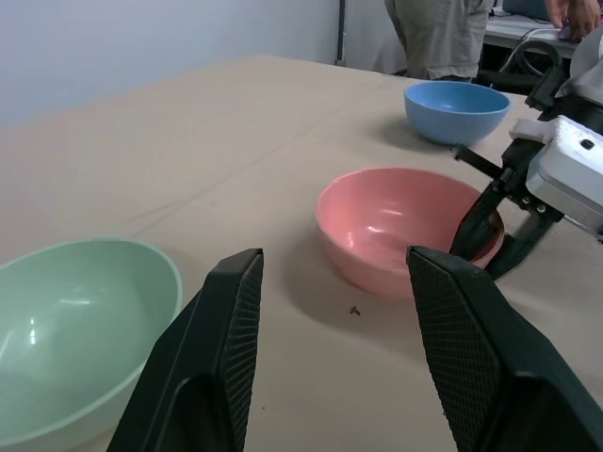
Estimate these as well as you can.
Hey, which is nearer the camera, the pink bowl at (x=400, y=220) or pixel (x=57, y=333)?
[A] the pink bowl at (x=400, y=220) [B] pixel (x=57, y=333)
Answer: B
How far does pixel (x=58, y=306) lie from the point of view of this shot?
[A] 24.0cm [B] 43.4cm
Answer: A
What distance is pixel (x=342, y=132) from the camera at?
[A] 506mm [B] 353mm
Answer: A
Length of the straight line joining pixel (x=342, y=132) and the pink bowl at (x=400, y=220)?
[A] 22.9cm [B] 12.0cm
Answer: A
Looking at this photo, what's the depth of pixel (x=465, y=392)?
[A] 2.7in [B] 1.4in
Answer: A
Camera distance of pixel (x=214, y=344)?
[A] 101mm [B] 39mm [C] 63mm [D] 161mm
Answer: C
